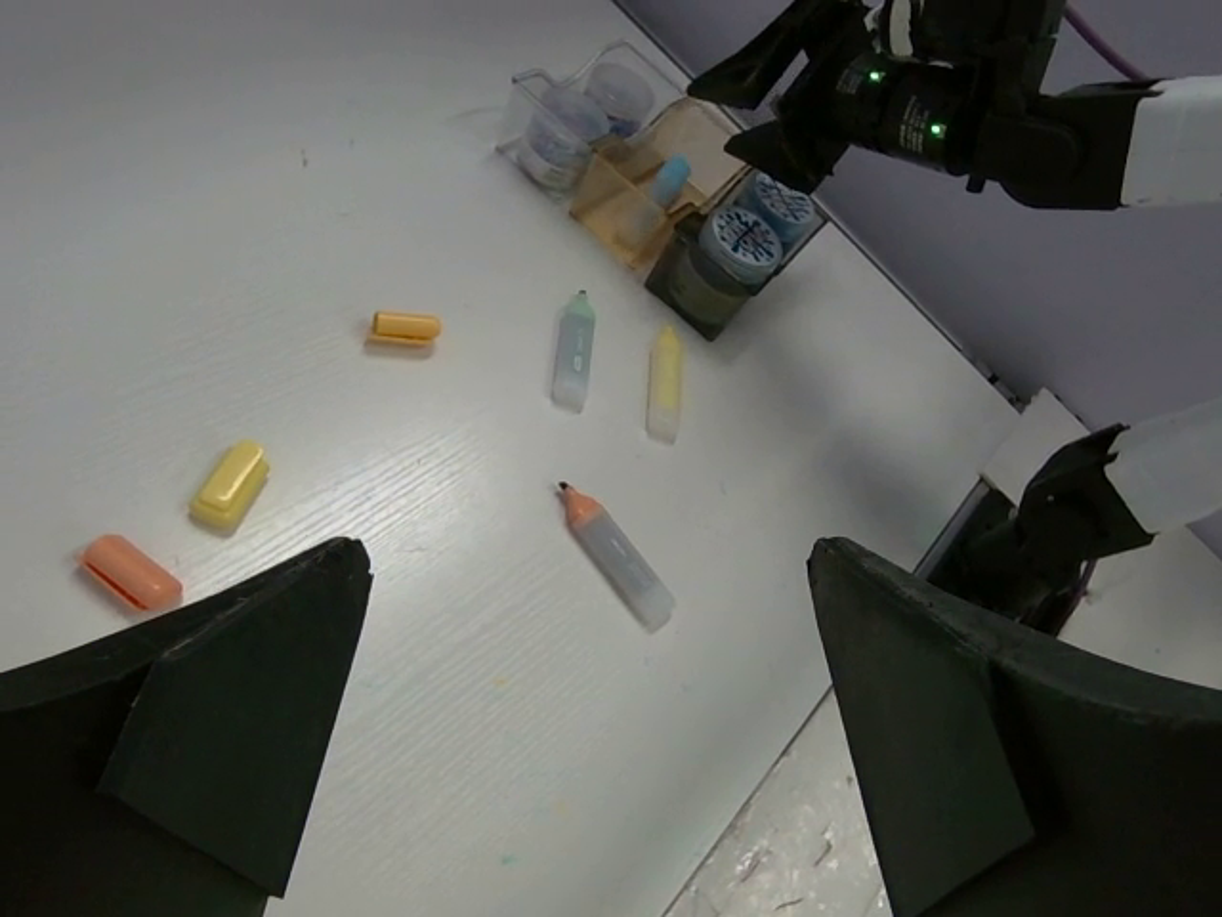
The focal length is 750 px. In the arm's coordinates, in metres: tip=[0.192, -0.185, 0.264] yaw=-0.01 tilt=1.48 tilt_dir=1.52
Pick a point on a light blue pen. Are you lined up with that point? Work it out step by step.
Light blue pen: at (575, 344)
Going straight down, the gripper lands at: (391, 782)
Offset right in the image ≈ 0.078 m
Offset up in the image ≈ 0.287 m
Image right, in the arm's axes = (cos(yaw), sin(yaw)) = (cos(-0.01), sin(-0.01)) = (1.000, -0.010)
Image up, in the arm's axes = (-sin(yaw), cos(yaw)) = (0.010, 1.000)
Move = offset right × image right + offset up × image up = 0.078 × (1.000, -0.010) + 0.287 × (0.010, 1.000) = (0.081, 0.286) m
New position = tip + move = (0.192, -0.185) + (0.081, 0.286) = (0.273, 0.101) m
Distance to move = √(0.081² + 0.286²) = 0.297 m
Lined up (within 0.02 m)? 0.297 ≥ 0.02, so no
